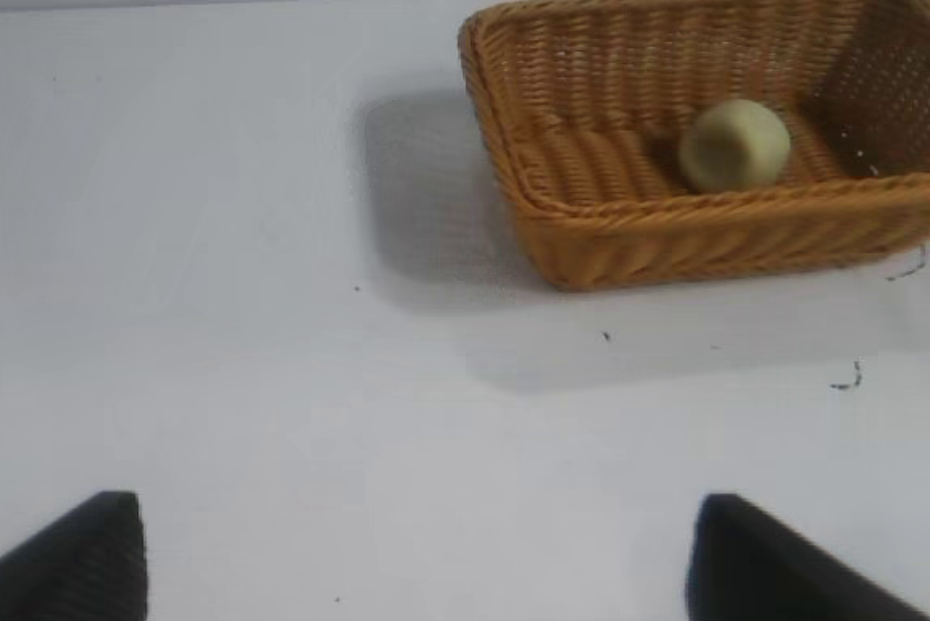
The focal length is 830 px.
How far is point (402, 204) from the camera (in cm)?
47.9
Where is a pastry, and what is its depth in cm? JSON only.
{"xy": [735, 144], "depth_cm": 43.5}
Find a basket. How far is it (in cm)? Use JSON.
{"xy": [672, 237], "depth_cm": 38.0}
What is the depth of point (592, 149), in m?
0.492
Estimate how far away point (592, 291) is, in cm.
43.2
